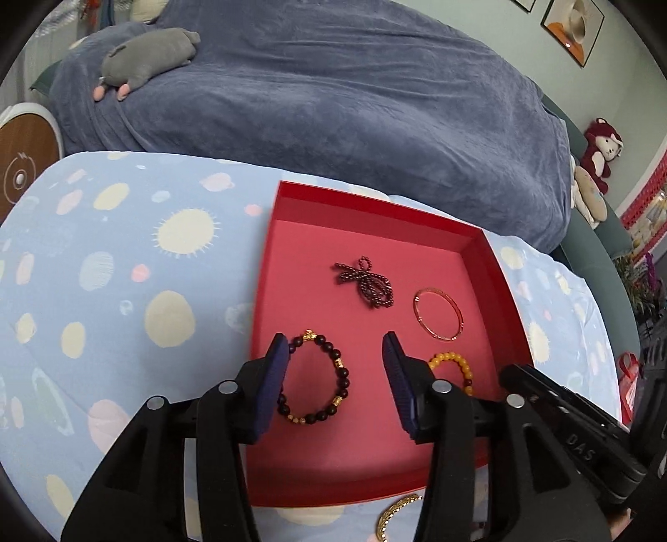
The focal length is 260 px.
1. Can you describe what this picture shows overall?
A black two-fingered gripper reaches over a red open box holding bracelets and a dark twisted cord. The box sits on a light blue spotted cloth. Behind it is a sofa draped in a grey-blue cover, with soft toys on it and framed pictures on the wall.
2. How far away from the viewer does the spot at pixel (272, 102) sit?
About 57.8 centimetres
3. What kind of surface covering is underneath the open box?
A light blue spotted tablecloth
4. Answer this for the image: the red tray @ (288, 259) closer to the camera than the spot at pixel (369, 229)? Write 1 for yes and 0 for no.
1
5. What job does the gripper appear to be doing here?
It seems to be picking up or sorting bracelets in an open box.
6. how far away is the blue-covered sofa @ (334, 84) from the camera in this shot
About 72.6 centimetres
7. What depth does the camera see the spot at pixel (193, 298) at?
About 18.5 centimetres
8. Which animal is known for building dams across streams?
The beaver
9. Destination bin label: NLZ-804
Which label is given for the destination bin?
NLZ-804
